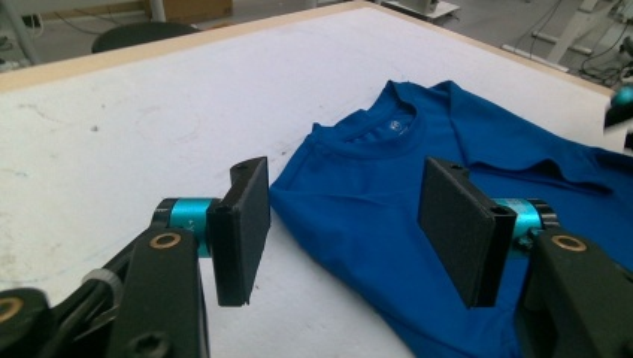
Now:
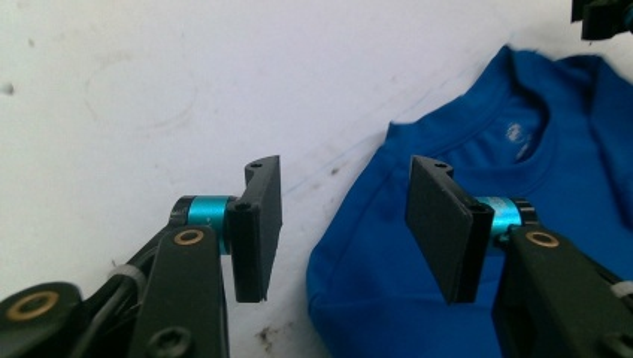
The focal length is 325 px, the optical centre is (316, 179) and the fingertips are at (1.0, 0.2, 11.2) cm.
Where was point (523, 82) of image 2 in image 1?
[402, 100]
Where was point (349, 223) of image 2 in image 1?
[291, 172]
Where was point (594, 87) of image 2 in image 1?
[450, 98]
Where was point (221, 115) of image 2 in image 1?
[216, 131]
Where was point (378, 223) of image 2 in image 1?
[309, 172]
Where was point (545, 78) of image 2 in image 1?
[418, 96]
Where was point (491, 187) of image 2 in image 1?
[379, 152]
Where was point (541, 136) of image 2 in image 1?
[410, 125]
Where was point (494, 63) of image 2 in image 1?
[385, 91]
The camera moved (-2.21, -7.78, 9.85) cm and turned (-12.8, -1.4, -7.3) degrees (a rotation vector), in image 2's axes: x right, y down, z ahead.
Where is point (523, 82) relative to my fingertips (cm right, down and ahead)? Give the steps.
Same point in image 1: (402, 100)
Lens distortion: small
Without the rotation = (402, 100) rotated by (12.8, 1.4, 7.3) degrees = (433, 30)
Shift in x = 433 - 523 = -90 px
Pixels from centre = 433 - 316 = 117 px
Depth = (focal length · move right - pixels from centre · move ahead) / shift = (325 · (-2.21) - 117 · 9.85) / (-90) = (-718.25 - 1152.45) / (-90) = -1870.7 / (-90) = 20.8 cm
Right of the camera ≈ 13.4 cm
Down from the camera ≈ -6.2 cm
Offset = (right, down, depth) - fingertips = (13.4, -6.2, 20.8) - (1.0, 0.2, 11.2) = (12.4, -6.4, 9.6) cm
Between the fingers? no
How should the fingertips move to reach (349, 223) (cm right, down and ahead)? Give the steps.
Same point in image 1: (291, 172)
Lens distortion: small
Without the rotation = (291, 172) rotated by (12.8, 1.4, 7.3) degrees = (304, 95)
Shift in y = 95 - 223 = -128 px
Pixels from centre = 95 - 179 = -84 px
Depth = (focal length · move down - pixels from centre · move ahead) / shift = (325 · (-7.78) - (-84) · 9.85) / (-128) = (-2528.5 - (-827.4)) / (-128) = -1701.1 / (-128) = 13.3 cm
Right of the camera = (x - centre x) · depth / focal length = (349 - 316) · 13.3 / 325 = 1.4 cm
Down from the camera = (y - centre y) · depth / focal length = (223 - 179) · 13.3 / 325 = 1.8 cm
Offset = (right, down, depth) - fingertips = (1.4, 1.8, 13.3) - (1.0, 0.2, 11.2) = (0.4, 1.6, 2.1) cm
Between the fingers? no
